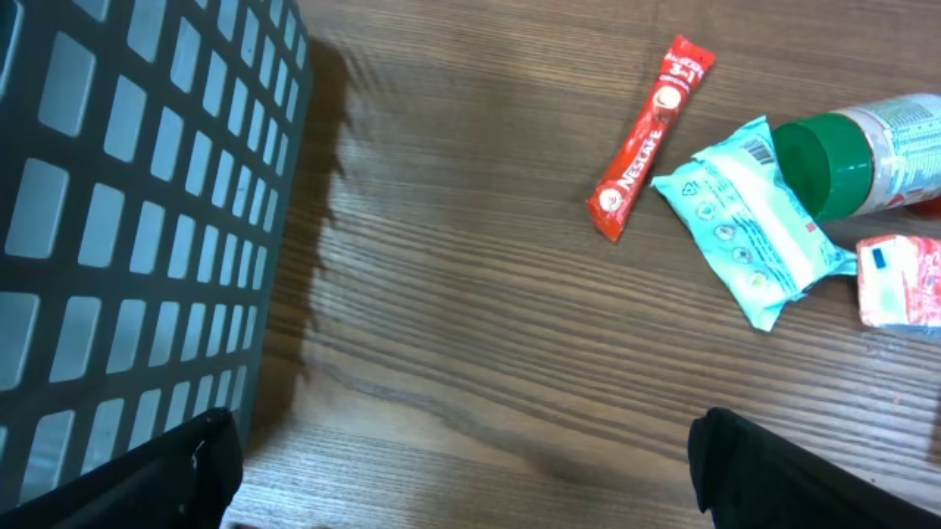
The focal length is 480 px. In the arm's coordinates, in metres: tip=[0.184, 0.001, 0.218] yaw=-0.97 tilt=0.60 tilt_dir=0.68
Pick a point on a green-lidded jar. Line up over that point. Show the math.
Green-lidded jar: at (860, 152)
Spot straight below the gripper: (487, 362)
Error right in the image ≈ 0.210 m
Error up in the image ≈ 0.123 m
Image right, in the arm's axes = (cos(yaw), sin(yaw)) = (cos(-0.97), sin(-0.97)) = (0.565, -0.825)
Image up, in the arm's axes = (-sin(yaw), cos(yaw)) = (0.825, 0.565)
Move = error right × image right + error up × image up = 0.210 × (0.565, -0.825) + 0.123 × (0.825, 0.565) = (0.220, -0.104) m
Target = tip + move = (0.184, 0.001) + (0.220, -0.104) = (0.404, -0.103) m
Length of the move = √(0.220² + (-0.104)²) = 0.243 m
Lined up to begin with (within 0.02 m)? 0.243 ≥ 0.02, so no
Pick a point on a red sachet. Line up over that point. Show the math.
Red sachet: at (687, 60)
Spot straight below the gripper: (487, 362)
Error right in the image ≈ 0.140 m
Error up in the image ≈ 0.212 m
Image right, in the arm's axes = (cos(yaw), sin(yaw)) = (cos(-0.97), sin(-0.97)) = (0.565, -0.825)
Image up, in the arm's axes = (-sin(yaw), cos(yaw)) = (0.825, 0.565)
Move = error right × image right + error up × image up = 0.140 × (0.565, -0.825) + 0.212 × (0.825, 0.565) = (0.254, 0.004) m
Target = tip + move = (0.184, 0.001) + (0.254, 0.004) = (0.438, 0.005) m
Length of the move = √(0.254² + 0.004²) = 0.254 m
Lined up to begin with (within 0.02 m)? 0.254 ≥ 0.02, so no
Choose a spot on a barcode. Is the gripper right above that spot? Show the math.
Barcode: at (756, 147)
Spot straight below the gripper: (487, 362)
Error right in the image ≈ 0.170 m
Error up in the image ≈ 0.138 m
Image right, in the arm's axes = (cos(yaw), sin(yaw)) = (cos(-0.97), sin(-0.97)) = (0.565, -0.825)
Image up, in the arm's axes = (-sin(yaw), cos(yaw)) = (0.825, 0.565)
Move = error right × image right + error up × image up = 0.170 × (0.565, -0.825) + 0.138 × (0.825, 0.565) = (0.210, -0.062) m
Target = tip + move = (0.184, 0.001) + (0.210, -0.062) = (0.394, -0.061) m
Length of the move = √(0.210² + (-0.062)²) = 0.219 m
Lined up (within 0.02 m)? 0.219 ≥ 0.02, so no
